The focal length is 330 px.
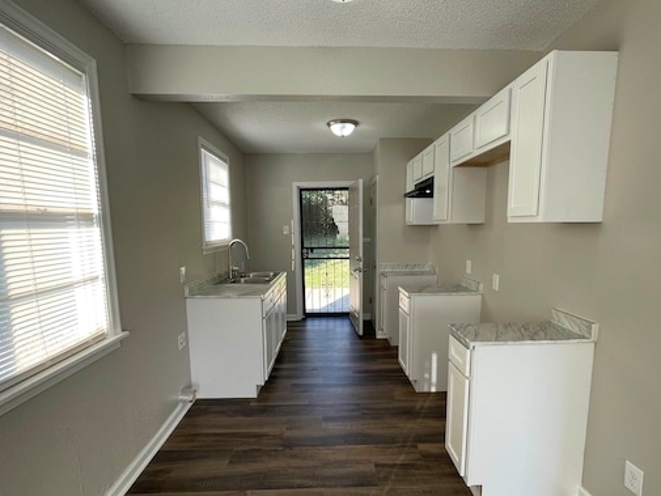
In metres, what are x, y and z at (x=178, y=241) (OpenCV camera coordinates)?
(-1.20, -0.04, 2.68)

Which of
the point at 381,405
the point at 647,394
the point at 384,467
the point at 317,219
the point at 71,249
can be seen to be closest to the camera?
the point at 647,394

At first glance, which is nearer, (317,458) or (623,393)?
(623,393)

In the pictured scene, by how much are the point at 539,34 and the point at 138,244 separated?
8.96 feet

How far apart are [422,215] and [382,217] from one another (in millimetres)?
650

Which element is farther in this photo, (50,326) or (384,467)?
(384,467)

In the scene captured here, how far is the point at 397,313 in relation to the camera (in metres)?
3.93

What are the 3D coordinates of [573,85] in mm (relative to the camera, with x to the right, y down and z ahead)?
(1100, -723, 1499)

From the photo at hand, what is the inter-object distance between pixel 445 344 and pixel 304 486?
166cm

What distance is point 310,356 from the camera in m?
3.71

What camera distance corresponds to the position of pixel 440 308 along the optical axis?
2835mm

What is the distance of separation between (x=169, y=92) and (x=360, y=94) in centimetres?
120

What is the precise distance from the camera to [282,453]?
6.86ft

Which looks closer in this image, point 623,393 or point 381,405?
point 623,393

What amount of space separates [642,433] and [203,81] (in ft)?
9.61

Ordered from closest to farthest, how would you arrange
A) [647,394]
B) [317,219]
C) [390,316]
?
[647,394], [390,316], [317,219]

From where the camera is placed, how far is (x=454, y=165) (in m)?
2.62

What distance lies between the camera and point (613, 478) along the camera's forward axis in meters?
1.45

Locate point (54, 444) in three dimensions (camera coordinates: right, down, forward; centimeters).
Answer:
(-118, 85, 140)

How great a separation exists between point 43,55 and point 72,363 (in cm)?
134

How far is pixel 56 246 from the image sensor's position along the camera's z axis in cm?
151

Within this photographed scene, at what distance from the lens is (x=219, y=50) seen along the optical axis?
2159mm

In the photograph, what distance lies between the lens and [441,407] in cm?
259
